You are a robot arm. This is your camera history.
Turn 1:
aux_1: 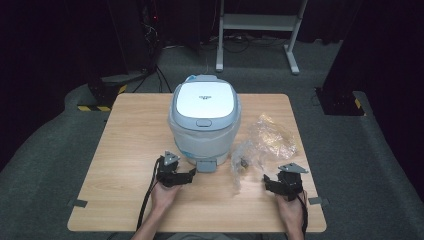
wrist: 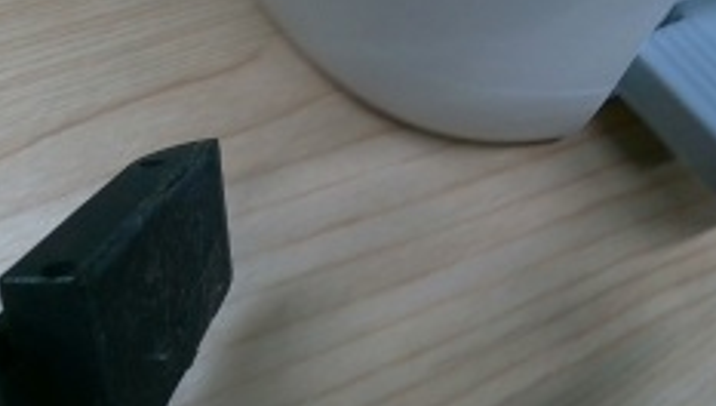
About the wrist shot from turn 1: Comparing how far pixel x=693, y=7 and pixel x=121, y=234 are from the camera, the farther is pixel x=693, y=7.
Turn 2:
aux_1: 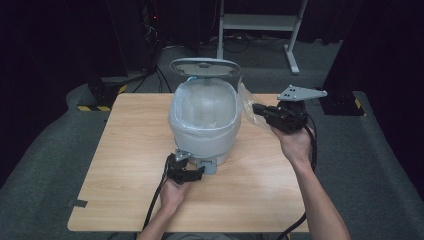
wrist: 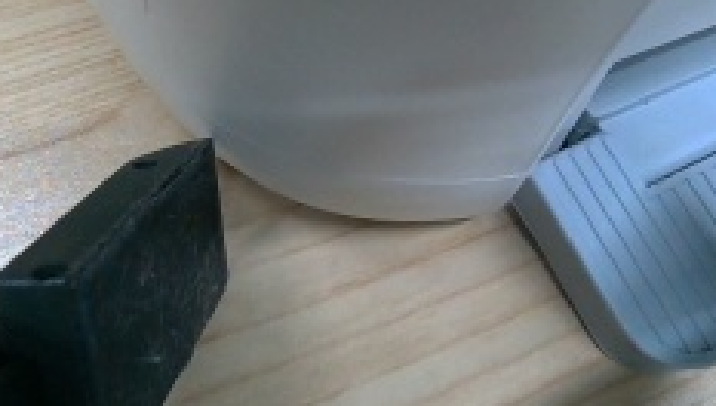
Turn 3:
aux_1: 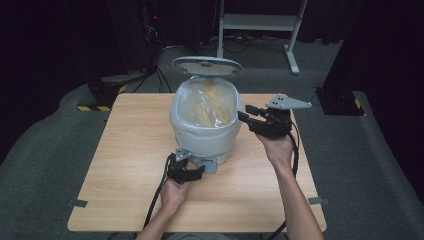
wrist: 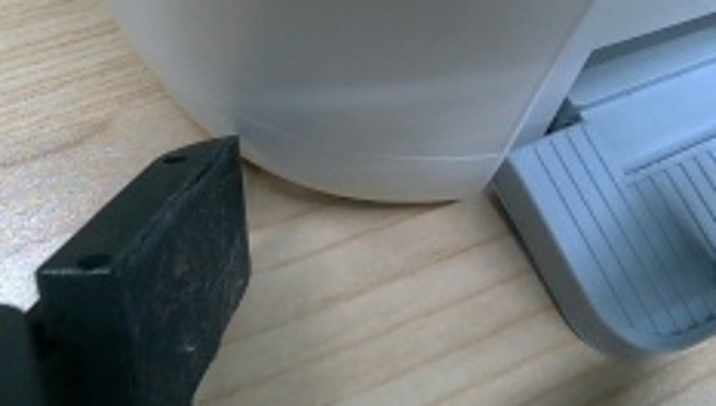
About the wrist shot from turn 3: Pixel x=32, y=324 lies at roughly 64 millimetres from the camera.
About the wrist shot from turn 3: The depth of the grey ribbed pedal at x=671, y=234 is 93 millimetres.
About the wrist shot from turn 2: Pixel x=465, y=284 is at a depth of 107 millimetres.
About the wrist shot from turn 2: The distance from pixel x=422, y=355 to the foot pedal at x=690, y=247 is 42 millimetres.
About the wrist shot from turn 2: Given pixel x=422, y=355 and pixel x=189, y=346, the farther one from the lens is pixel x=422, y=355.
